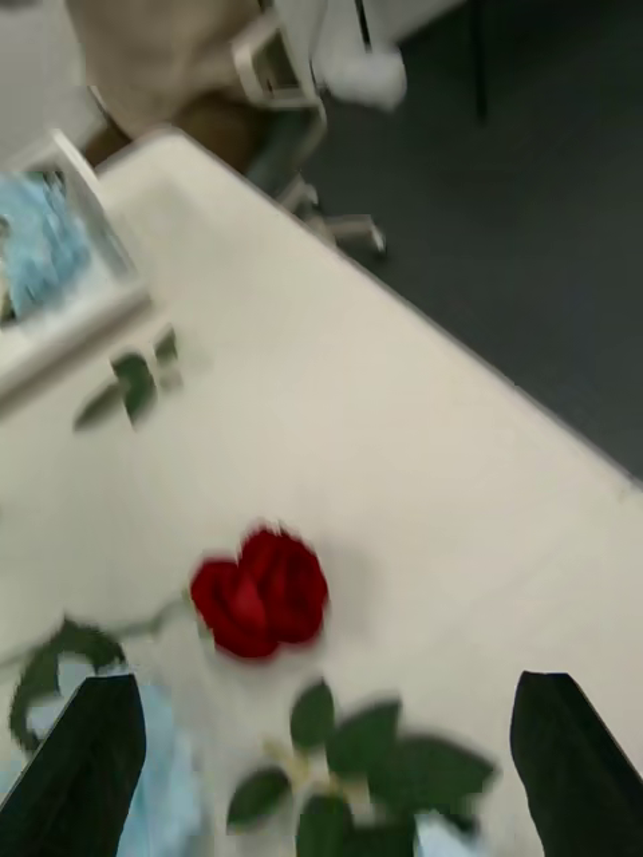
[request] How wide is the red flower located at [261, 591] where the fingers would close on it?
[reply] Just about 8.6 centimeters.
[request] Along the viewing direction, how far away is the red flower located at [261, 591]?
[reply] Approximately 33.4 centimeters.
